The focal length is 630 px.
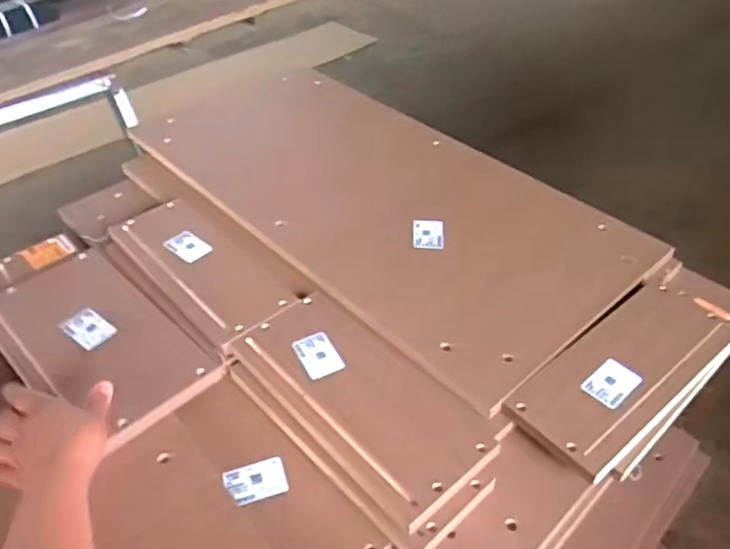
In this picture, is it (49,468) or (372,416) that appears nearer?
(49,468)

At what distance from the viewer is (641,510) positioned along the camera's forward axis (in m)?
0.792

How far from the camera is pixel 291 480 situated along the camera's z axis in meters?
0.631

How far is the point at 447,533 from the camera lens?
0.582 m

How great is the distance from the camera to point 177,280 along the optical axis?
2.618 feet

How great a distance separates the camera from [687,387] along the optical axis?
0.668 m

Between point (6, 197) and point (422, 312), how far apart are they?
200.5 cm

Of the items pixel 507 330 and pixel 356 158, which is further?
pixel 356 158

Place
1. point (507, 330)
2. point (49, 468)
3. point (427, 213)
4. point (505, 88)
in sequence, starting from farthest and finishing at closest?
point (505, 88), point (427, 213), point (507, 330), point (49, 468)

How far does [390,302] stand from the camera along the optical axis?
2.509 ft

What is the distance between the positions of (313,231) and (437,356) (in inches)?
10.65

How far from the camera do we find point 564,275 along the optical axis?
805mm

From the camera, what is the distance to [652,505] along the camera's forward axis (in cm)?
80.2

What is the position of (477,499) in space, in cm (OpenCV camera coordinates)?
(10.8, 21.5, 60.2)

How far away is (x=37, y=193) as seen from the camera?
226.0 cm

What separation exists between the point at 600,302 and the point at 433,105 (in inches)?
81.08

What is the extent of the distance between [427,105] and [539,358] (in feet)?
7.083

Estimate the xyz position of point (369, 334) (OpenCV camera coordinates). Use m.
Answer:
(0.005, 0.069, 0.727)

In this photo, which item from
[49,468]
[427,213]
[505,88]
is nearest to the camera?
[49,468]

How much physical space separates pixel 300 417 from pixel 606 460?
1.010ft

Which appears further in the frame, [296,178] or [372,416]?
[296,178]

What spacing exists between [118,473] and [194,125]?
2.184 ft

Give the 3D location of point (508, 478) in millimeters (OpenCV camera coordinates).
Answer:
(145, 205, 634)
